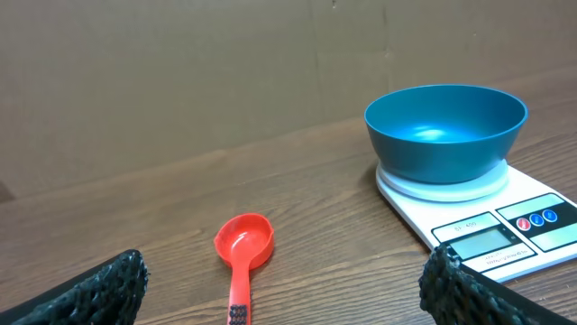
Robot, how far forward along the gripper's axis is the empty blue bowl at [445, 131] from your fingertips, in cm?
That'd be 30.9 cm.

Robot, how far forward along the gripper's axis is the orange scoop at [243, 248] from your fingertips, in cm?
That'd be 18.3 cm.

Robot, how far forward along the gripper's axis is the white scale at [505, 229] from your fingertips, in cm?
That'd be 15.0 cm.

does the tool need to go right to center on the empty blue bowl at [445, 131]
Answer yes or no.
yes

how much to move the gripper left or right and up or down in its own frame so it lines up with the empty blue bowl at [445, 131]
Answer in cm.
Shift 21.4 cm right and 6.5 cm down.

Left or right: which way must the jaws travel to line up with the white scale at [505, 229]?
Right!

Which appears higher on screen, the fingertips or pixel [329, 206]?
Pixel [329, 206] is higher in the camera image.

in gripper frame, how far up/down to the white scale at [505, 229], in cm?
The up/down offset of the white scale at [505, 229] from the tool axis, in the gripper's frame, is 10.6 cm down.

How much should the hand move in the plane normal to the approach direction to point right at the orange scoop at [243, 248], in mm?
Move the gripper 51 mm left and 159 mm down.

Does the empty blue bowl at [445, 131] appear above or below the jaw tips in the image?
The empty blue bowl at [445, 131] appears above the jaw tips in the image.

